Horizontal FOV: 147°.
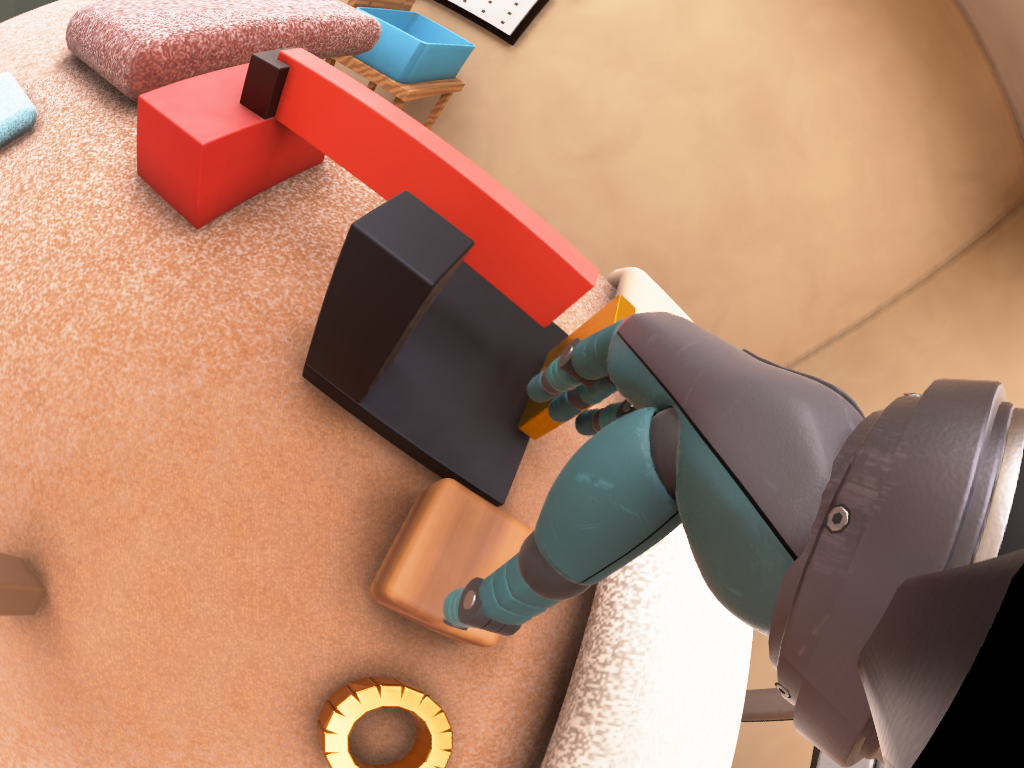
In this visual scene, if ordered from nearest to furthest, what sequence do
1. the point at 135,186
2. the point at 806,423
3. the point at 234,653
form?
the point at 806,423 → the point at 234,653 → the point at 135,186

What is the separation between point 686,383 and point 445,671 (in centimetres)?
25.8

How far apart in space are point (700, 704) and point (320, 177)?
623 millimetres

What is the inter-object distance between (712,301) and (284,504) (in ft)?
7.742

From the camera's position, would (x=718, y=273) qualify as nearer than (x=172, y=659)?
No

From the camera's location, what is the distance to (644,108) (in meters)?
1.524

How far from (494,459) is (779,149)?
81.62 inches

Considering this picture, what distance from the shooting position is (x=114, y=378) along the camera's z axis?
17.6 centimetres

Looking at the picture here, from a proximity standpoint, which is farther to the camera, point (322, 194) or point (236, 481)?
point (322, 194)

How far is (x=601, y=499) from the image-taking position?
8.1 centimetres

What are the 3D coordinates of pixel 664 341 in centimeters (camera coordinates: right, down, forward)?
(3.9, -1.1, 9.7)

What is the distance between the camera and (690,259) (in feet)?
6.506

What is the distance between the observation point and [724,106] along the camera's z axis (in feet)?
4.495

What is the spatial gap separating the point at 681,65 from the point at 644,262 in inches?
43.59

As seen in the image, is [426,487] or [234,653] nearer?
[234,653]

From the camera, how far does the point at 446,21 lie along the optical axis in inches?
56.64

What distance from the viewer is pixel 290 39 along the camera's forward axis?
365 mm

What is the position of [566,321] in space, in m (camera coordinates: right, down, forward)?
(0.067, -0.077, 0.486)

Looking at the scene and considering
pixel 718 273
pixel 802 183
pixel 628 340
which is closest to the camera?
pixel 628 340

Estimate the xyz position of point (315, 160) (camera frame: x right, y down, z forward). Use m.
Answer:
(-0.217, -0.247, 0.358)

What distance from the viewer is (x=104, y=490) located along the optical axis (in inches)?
5.82

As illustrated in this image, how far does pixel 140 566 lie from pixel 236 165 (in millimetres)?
309

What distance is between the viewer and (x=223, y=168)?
0.233 meters
